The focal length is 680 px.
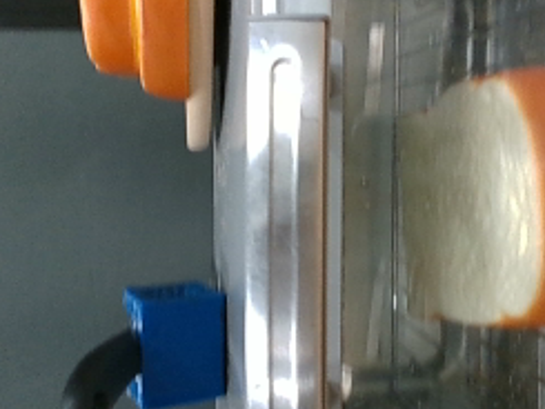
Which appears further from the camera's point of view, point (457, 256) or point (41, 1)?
point (41, 1)

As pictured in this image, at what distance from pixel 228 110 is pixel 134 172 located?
292 millimetres

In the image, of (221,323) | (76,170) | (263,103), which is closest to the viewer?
(263,103)

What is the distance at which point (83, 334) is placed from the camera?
61.4 centimetres

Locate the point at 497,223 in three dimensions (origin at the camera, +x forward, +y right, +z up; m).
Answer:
(0.248, 0.083, -0.007)

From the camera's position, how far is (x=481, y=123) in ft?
0.845

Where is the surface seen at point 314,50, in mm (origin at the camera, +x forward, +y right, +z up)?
(173, 11, 40)

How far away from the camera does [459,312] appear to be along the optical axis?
28.0 cm

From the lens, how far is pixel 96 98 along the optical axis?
549 mm

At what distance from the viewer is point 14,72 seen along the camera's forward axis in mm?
533

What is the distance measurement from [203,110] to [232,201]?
6.0cm

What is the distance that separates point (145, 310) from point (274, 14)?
0.495 ft

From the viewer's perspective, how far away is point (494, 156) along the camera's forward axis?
0.248 meters

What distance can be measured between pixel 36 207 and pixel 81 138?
0.069 m

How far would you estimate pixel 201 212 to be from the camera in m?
0.592

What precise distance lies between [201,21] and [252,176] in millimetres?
127

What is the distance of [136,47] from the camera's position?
286 millimetres

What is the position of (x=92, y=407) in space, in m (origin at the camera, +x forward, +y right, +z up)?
(0.244, -0.063, -0.071)

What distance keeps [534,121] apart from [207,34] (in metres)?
0.138

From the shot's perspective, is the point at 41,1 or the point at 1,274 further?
the point at 1,274

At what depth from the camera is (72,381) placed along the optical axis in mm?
252

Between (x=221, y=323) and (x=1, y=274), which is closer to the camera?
(x=221, y=323)

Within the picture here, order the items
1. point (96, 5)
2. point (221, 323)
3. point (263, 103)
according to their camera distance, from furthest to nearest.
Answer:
1. point (221, 323)
2. point (96, 5)
3. point (263, 103)
